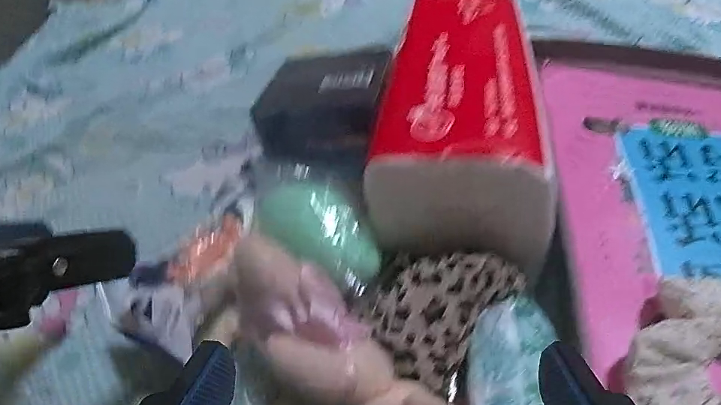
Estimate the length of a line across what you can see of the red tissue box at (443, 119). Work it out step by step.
Actual size ≈ 7.3 cm
Edges: (378, 107), (547, 140)
Apparent size = sqrt((547 - 378)^2 + (140 - 107)^2) = 172 px
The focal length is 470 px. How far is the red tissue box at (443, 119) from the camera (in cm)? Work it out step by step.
Distance from the camera = focal length * actual size / apparent size = 470 * 7.3 / 172 = 19.9 cm
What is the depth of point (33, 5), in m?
0.573
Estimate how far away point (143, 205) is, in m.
0.293
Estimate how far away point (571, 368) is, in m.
0.100
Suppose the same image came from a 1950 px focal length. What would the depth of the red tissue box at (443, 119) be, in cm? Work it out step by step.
Distance from the camera = focal length * actual size / apparent size = 1950 * 7.3 / 172 = 82.8 cm
